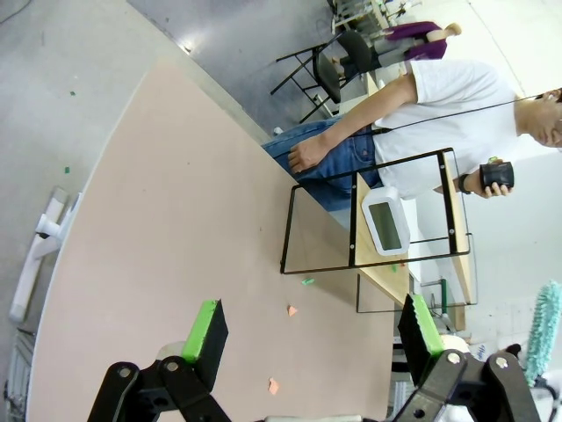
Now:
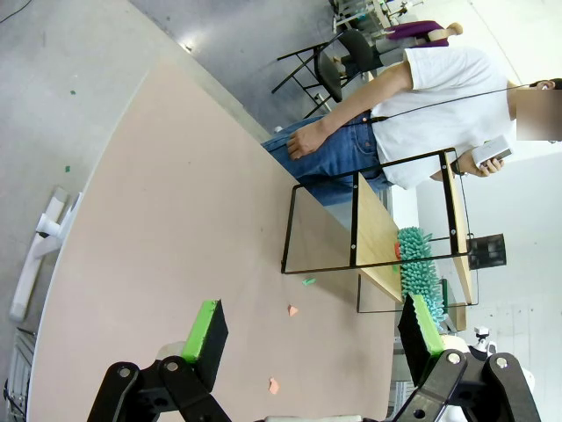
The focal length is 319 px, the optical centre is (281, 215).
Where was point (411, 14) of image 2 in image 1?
[409, 15]
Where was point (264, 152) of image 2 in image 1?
[263, 153]
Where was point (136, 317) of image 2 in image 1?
[136, 318]
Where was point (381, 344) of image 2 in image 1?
[380, 344]
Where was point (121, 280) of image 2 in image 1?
[121, 281]
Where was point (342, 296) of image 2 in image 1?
[341, 297]
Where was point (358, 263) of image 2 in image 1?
[357, 263]
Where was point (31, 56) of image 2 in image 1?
[30, 57]
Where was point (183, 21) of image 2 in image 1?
[182, 22]
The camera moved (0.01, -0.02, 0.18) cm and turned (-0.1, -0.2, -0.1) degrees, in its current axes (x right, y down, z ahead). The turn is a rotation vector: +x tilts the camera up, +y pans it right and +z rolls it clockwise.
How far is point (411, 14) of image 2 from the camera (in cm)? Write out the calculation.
Match in image 1: (409, 15)
Lens distortion: too large to triangulate
Depth: about 340.2 cm
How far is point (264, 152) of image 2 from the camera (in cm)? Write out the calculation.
Match in image 1: (263, 153)
Lens distortion: small
Without the rotation = (263, 153) rotated by (0.1, 0.2, 0.1) degrees = (264, 152)
Disparity in x = 264 - 264 = 0 px, too small to triangulate
Depth: about 65.4 cm
